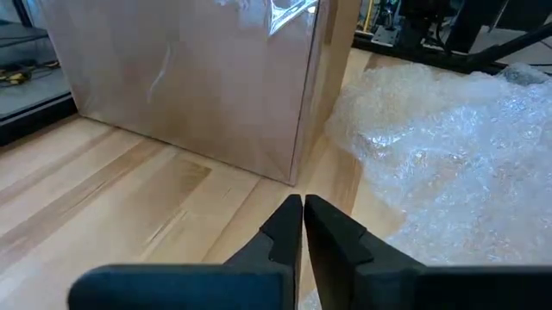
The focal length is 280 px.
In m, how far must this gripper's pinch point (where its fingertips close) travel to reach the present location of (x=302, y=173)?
0.12

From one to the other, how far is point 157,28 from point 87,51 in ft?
0.27

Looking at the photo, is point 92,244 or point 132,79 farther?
point 132,79

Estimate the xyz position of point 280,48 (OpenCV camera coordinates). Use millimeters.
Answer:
(1, -67, 171)

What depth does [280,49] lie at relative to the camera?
0.564ft

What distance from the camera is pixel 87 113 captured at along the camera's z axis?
0.880 feet

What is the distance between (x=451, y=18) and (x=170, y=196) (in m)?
0.69

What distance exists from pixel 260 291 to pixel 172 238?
151 millimetres

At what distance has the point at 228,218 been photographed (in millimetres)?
185

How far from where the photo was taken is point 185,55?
0.20 m

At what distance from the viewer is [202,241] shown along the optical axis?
0.17m

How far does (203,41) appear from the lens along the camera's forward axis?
7.37 inches

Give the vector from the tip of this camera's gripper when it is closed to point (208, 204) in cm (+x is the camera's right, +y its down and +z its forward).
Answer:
(-5.8, 1.4, 8.3)

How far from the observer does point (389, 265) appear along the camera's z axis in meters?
0.06

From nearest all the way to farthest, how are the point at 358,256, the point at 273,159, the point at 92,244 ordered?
the point at 358,256, the point at 92,244, the point at 273,159

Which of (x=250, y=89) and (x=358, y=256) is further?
(x=250, y=89)

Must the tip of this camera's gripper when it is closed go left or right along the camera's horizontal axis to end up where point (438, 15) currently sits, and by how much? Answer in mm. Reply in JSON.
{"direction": "right", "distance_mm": 323}

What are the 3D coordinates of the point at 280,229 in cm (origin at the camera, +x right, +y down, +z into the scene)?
(0.1, 1.9, 7.4)

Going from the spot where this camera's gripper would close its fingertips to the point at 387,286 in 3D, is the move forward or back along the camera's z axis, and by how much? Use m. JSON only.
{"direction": "back", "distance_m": 0.065}

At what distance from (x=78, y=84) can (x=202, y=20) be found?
0.16 metres

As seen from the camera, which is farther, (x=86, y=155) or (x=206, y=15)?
(x=86, y=155)

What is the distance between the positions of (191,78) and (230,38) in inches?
1.86

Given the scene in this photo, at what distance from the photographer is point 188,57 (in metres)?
0.20

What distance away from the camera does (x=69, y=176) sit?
208 mm

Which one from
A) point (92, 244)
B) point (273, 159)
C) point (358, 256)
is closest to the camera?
point (358, 256)

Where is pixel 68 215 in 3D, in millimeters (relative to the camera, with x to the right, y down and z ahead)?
(-136, 38, 179)
